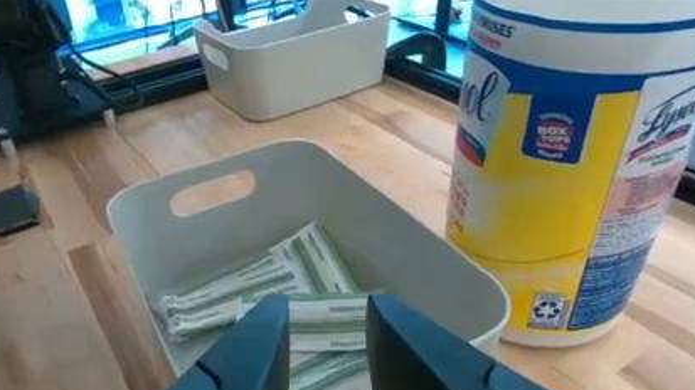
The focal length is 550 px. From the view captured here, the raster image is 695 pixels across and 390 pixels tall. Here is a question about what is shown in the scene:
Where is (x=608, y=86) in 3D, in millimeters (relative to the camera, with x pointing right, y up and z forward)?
(101, 42, 228)

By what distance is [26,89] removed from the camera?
0.536 m

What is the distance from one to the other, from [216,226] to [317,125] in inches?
9.25

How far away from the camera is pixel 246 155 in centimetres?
34.8

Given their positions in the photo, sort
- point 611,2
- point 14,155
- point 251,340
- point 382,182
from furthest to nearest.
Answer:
1. point 14,155
2. point 382,182
3. point 611,2
4. point 251,340

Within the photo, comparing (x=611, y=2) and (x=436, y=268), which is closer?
(x=611, y=2)

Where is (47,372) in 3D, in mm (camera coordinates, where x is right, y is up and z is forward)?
(-176, -104, 297)

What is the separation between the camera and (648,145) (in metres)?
0.245

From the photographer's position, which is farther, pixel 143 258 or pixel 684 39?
pixel 143 258

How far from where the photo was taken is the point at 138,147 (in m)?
0.530

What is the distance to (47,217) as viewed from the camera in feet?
1.410

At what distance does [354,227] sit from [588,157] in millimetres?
140

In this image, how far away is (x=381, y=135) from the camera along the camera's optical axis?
541 mm

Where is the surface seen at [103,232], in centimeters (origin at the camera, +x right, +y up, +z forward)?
(-19.3, -3.0, 41.2)

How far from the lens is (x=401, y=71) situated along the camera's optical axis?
652 millimetres

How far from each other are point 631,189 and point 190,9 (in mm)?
3380

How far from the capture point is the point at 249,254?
372 millimetres

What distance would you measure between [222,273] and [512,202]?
0.191m

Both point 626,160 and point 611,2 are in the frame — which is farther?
point 626,160

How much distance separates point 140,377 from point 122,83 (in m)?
0.428

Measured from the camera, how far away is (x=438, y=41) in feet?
2.237

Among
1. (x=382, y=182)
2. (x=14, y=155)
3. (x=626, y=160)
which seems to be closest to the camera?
(x=626, y=160)

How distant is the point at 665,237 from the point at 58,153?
1.740ft
